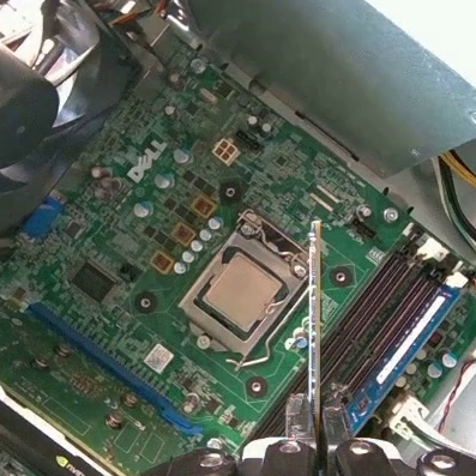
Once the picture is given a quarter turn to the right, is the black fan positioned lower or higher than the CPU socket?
higher
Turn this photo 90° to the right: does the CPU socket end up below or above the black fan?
below
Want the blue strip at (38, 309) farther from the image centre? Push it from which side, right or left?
right
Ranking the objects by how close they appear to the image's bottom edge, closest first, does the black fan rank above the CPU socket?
no
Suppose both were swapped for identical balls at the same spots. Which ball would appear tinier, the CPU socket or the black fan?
the CPU socket
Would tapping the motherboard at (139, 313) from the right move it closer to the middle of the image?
no
